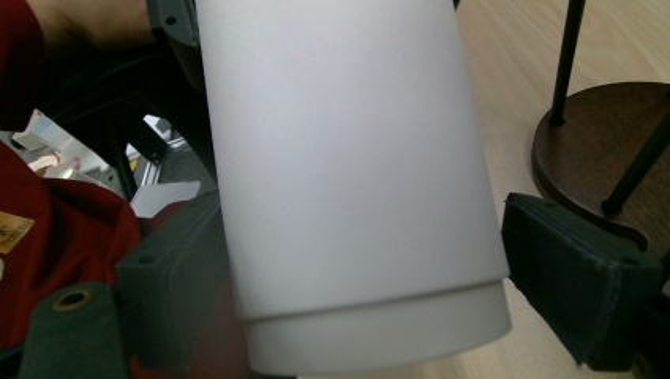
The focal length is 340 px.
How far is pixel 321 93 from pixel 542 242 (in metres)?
0.062

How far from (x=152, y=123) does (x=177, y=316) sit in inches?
72.99

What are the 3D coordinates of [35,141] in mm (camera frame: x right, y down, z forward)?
(-1837, -293, 2096)

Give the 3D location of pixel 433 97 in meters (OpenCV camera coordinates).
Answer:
(0.024, -0.022, 0.082)

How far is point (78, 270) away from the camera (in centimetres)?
27.6

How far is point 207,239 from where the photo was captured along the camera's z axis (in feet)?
0.263

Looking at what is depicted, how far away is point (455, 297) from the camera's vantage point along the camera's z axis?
76mm

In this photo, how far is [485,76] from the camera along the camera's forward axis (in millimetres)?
271

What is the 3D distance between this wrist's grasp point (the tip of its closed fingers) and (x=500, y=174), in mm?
144

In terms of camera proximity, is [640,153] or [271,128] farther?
[640,153]

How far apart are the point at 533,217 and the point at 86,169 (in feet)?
6.877

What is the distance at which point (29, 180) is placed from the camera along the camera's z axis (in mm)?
309

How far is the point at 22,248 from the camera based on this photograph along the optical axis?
0.271m

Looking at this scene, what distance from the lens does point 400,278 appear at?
2.42 inches

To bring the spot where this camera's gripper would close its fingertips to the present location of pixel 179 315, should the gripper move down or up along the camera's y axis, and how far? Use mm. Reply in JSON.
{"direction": "down", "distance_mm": 18}

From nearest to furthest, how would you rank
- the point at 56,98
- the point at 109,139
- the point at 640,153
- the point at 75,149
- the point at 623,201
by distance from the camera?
the point at 640,153 → the point at 623,201 → the point at 56,98 → the point at 109,139 → the point at 75,149

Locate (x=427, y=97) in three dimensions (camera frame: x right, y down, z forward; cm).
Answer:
(2.2, -2.2, 8.1)

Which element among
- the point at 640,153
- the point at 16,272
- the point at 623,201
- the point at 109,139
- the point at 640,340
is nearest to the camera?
the point at 640,340

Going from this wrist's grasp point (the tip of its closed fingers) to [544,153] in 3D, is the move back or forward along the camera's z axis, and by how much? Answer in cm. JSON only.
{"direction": "forward", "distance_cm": 9.2}

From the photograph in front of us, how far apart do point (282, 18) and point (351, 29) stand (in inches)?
0.55

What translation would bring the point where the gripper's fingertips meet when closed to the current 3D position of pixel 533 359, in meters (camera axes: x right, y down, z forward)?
(0.084, 0.073, 0.046)

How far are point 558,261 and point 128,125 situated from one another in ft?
5.387

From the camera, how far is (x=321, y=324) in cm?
6.2

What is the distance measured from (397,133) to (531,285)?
5.2 centimetres

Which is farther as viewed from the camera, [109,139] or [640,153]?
[109,139]

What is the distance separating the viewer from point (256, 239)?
0.223 feet

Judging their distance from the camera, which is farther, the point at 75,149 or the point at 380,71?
the point at 75,149
